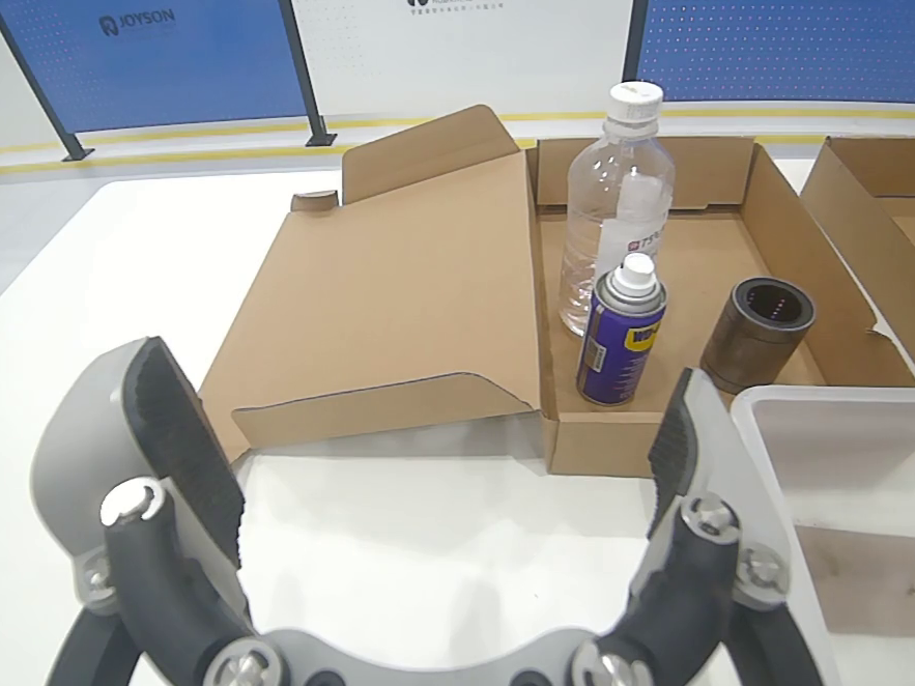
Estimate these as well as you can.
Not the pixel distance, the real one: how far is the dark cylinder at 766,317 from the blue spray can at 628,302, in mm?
Around 122 mm.
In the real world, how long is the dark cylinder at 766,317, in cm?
Around 8.2 cm.
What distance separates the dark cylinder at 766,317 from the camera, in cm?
Around 33.2 cm.
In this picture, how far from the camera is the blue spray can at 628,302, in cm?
Around 28.8 cm.
